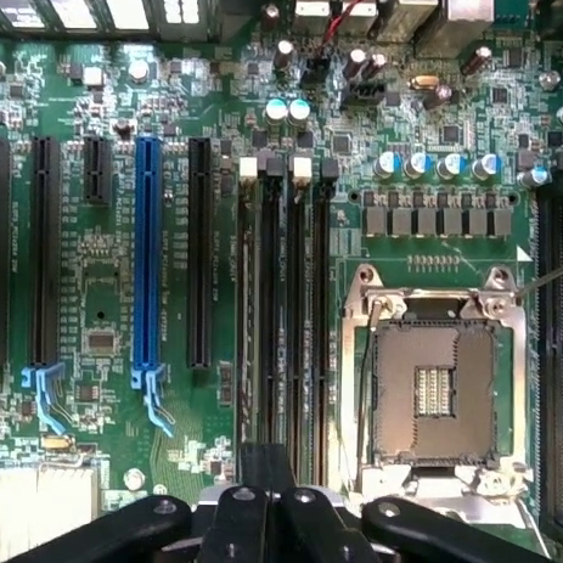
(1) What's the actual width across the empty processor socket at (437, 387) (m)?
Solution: Looks like 0.048 metres.
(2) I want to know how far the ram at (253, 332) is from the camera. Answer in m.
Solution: The depth is 0.192 metres.
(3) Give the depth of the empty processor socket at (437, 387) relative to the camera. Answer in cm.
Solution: 19.4 centimetres.
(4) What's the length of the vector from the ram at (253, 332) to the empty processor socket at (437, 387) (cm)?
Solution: The distance is about 7.9 centimetres.
